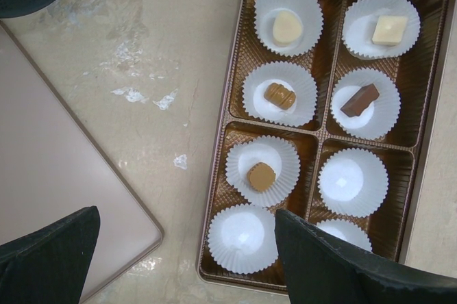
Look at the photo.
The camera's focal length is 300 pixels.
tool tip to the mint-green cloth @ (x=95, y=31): Not in this picture.
